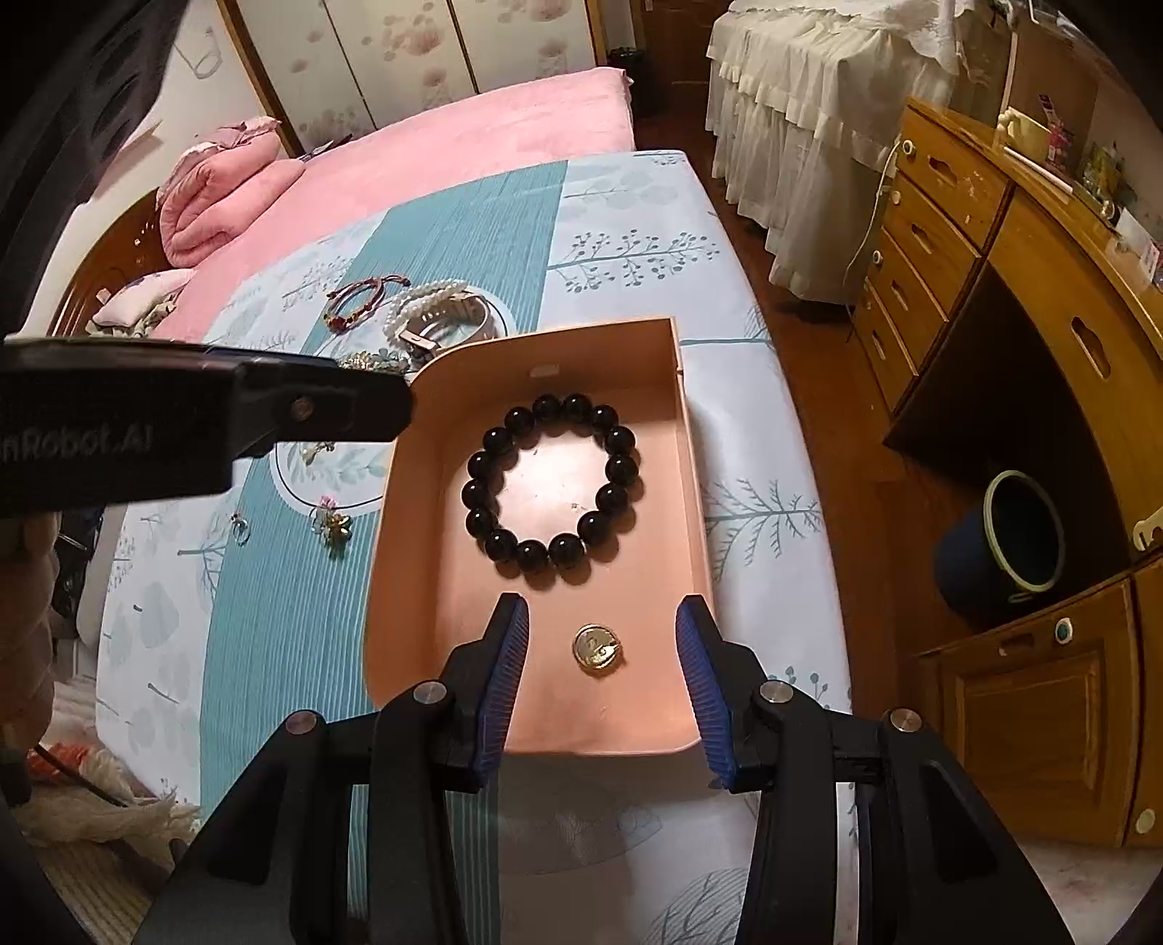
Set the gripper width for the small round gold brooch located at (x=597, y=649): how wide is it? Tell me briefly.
Roughly 1.9 cm.
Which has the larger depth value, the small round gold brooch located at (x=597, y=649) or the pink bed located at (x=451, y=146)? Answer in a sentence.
The pink bed is further.
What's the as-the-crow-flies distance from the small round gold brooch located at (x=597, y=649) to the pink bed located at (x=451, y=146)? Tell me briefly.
Straight line: 128.5 cm.
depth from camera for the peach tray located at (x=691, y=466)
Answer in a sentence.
It's 16.4 cm away.
